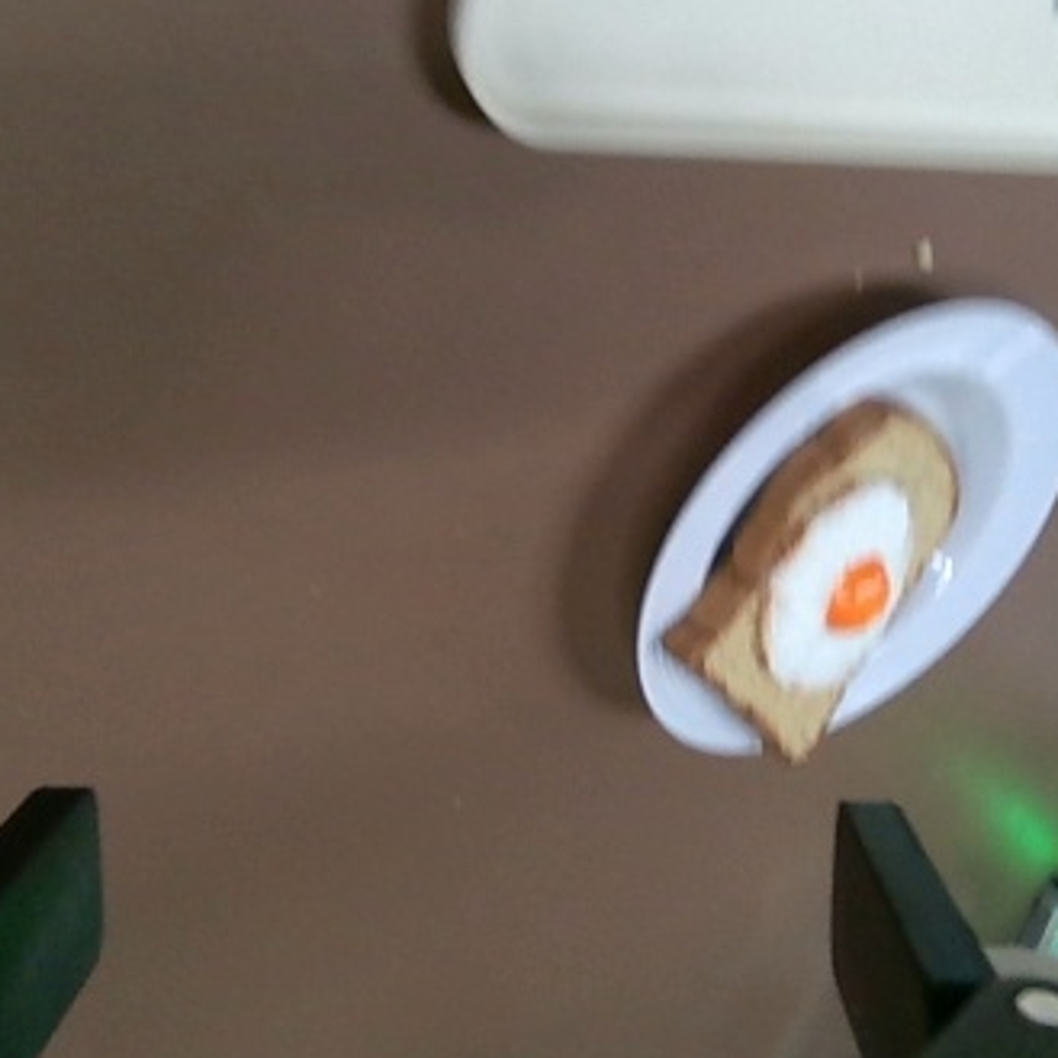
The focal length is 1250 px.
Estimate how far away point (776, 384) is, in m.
0.477
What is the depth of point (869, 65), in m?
0.409
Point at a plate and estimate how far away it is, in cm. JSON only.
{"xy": [982, 368], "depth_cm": 48.7}
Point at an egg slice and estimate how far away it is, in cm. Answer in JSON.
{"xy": [834, 590], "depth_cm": 48.4}
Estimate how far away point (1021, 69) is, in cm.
44.5
